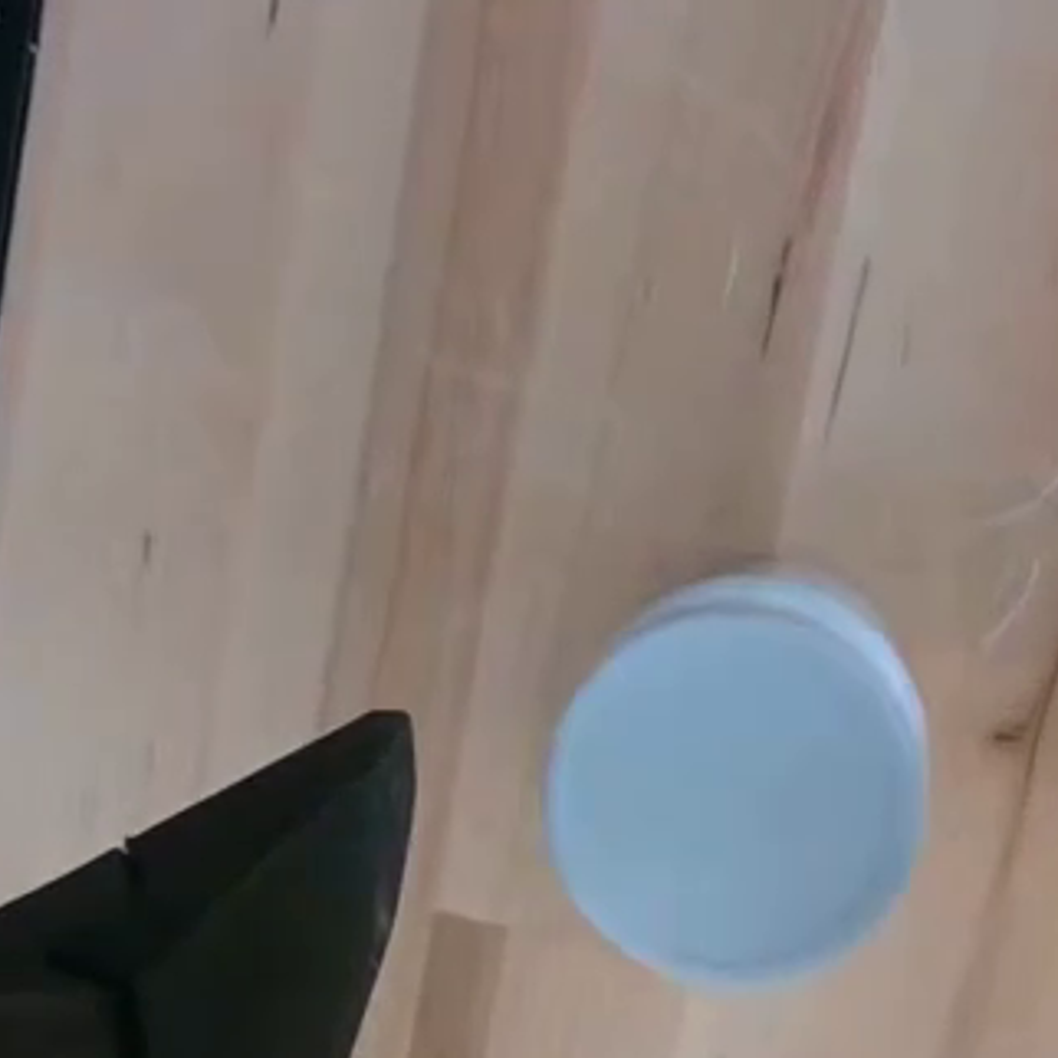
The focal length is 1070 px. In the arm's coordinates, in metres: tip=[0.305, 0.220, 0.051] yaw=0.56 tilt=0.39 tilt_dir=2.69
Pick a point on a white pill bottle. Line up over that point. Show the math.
White pill bottle: pixel (737, 777)
Spot straight below the gripper: (774, 770)
Error right in the picture: about -0.003 m
Error up in the picture: about 0.002 m
Picture right, in the arm's axes = (cos(yaw), sin(yaw)) = (cos(0.56), sin(0.56)) = (0.847, 0.531)
Picture up, in the arm's axes = (-sin(yaw), cos(yaw)) = (-0.531, 0.847)
Move = error right * picture right + error up * picture up = -0.003 * (0.847, 0.531) + 0.002 * (-0.531, 0.847) = (-0.004, 0.000) m
New position = tip + move = (0.305, 0.220) + (-0.004, 0.000) = (0.301, 0.220) m
Length of the move = sqrt((-0.004)^2 + 0.000^2) = 0.004 m
Lined up before moving (within 0.02 m)? 0.004 < 0.02, so yes
